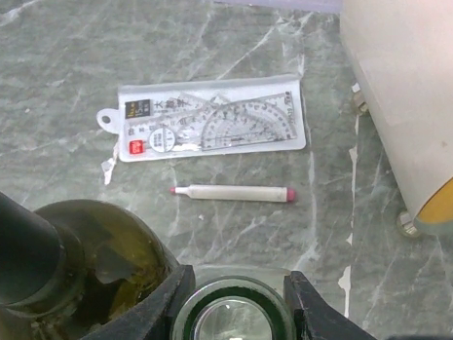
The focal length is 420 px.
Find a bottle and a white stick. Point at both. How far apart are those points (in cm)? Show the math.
Bottle: at (58, 264), depth ≈ 13.0 cm
White stick: at (199, 191), depth ≈ 37.7 cm
Difference in the image plane ≈ 4.5 cm
Depth difference = 37.7 - 13.0 = 24.7 cm
Distance = sqrt(difference in the image plane^2 + depth difference^2) = sqrt(4.5^2 + 24.7^2) = 25.1 cm
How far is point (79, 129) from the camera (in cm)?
40.4
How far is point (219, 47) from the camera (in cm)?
43.3
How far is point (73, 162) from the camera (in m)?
0.393
